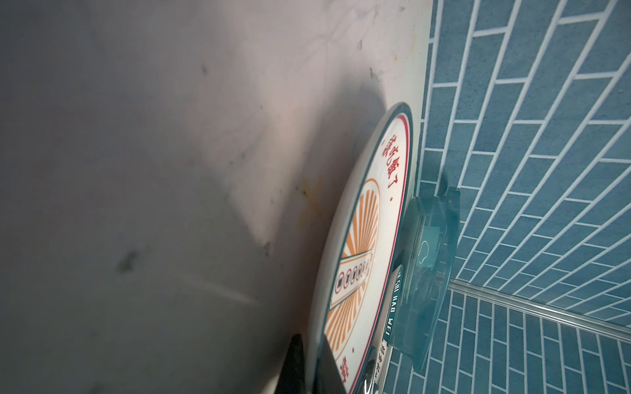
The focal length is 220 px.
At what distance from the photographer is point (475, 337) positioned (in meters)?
0.751

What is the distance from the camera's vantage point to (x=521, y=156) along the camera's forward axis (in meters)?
0.388

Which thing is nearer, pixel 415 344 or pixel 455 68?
pixel 455 68

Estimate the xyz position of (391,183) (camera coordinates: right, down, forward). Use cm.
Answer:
(6.1, -2.1, 16.0)

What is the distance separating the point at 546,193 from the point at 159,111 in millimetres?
617

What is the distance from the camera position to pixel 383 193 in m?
0.153

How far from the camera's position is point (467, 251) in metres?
0.673

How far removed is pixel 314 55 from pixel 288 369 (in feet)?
0.319

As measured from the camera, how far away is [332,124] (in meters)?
0.094

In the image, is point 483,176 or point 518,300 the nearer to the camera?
point 483,176

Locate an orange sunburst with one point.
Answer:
[362,239]

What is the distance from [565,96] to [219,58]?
0.469m

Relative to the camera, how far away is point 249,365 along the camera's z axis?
73 millimetres

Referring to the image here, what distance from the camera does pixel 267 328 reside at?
0.078 metres

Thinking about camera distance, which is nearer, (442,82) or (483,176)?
(442,82)

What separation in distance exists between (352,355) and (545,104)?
1.403 feet

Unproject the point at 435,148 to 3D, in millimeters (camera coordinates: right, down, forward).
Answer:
(261, -126, 449)

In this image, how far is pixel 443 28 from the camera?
0.303 metres
